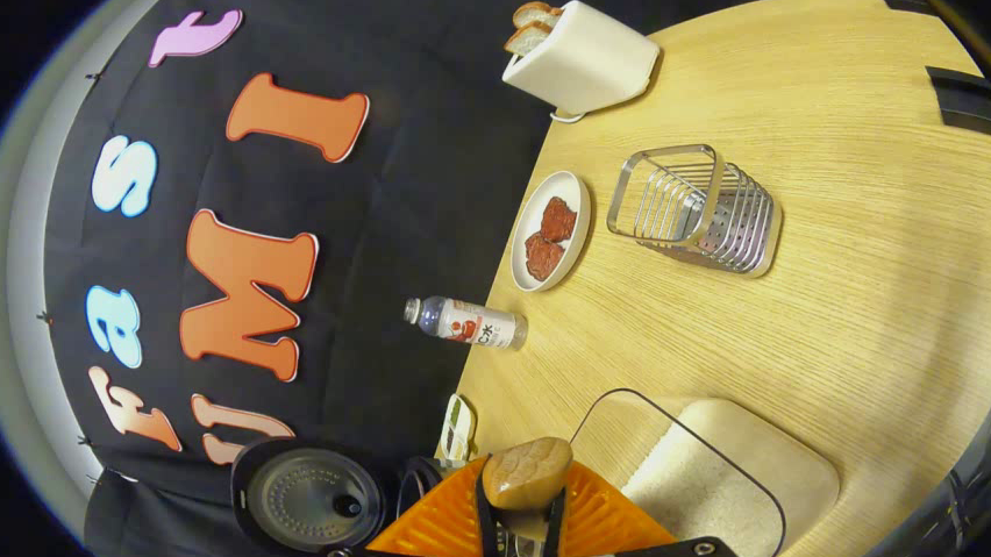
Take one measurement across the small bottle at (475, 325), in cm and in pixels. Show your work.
Real size: about 18.0 cm
Endpoints: (406, 309), (523, 337)
Apparent size = sqrt((523 - 406)^2 + (337 - 309)^2) = 120 px
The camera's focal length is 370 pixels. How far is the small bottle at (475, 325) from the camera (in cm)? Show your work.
Distance = focal length * real size / apparent size = 370 * 18.0 / 120 = 55.5 cm
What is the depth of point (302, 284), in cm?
64.7
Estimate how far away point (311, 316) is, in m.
0.674
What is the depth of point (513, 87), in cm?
64.7
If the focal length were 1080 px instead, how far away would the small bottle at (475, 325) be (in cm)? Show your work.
Distance = focal length * real size / apparent size = 1080 * 18.0 / 120 = 162.0 cm
